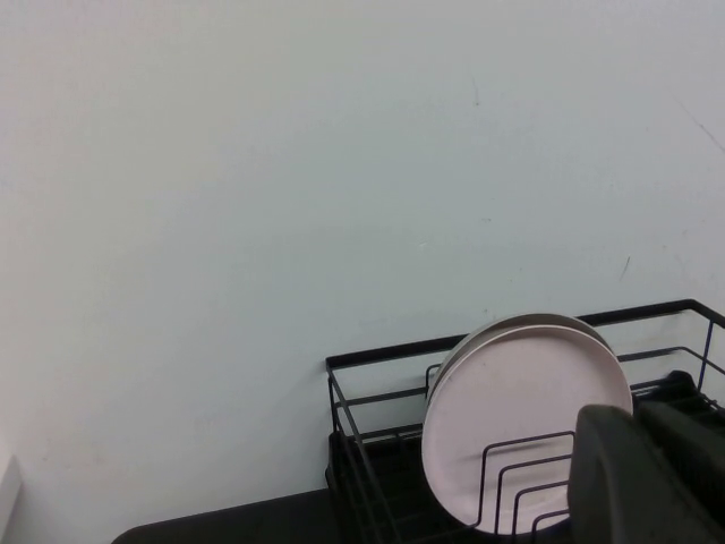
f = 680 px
Say how far pixel (x=366, y=322) is from pixel (x=196, y=349). In m, please. Answer in JSON. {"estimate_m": 0.168}
Work out whether pixel (x=196, y=349) or pixel (x=654, y=430) is the more distant one. Answer in JSON. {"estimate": "pixel (x=196, y=349)"}
What's the distance between pixel (x=454, y=397) and pixel (x=622, y=238), in m? Answer in JSON. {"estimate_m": 0.254}
